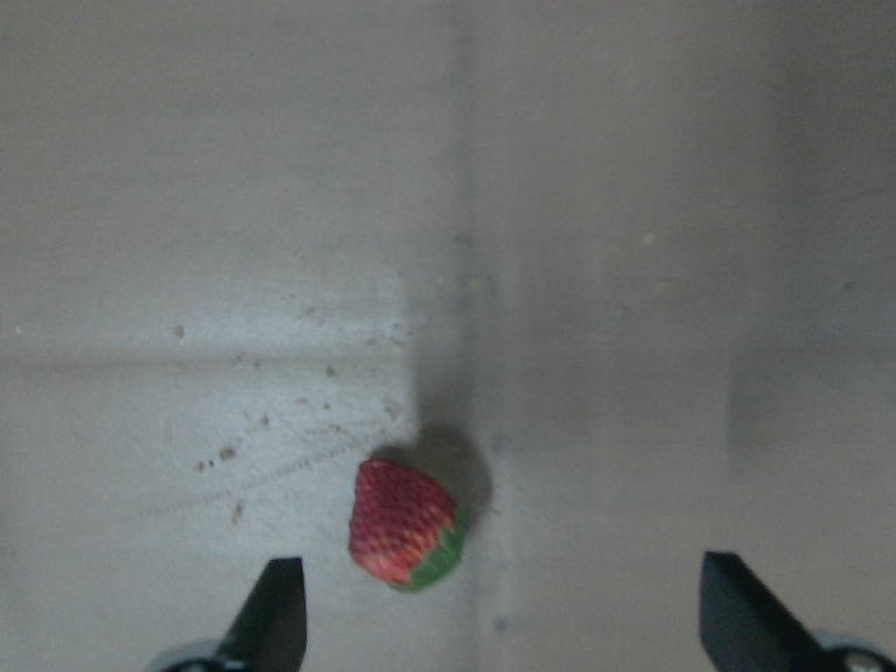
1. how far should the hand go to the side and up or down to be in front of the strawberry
It needs 0.9 inches to the left and 0.3 inches up.
